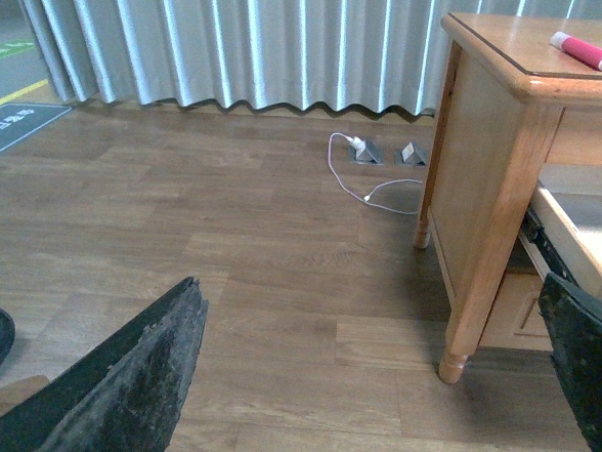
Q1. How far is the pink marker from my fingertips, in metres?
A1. 0.419

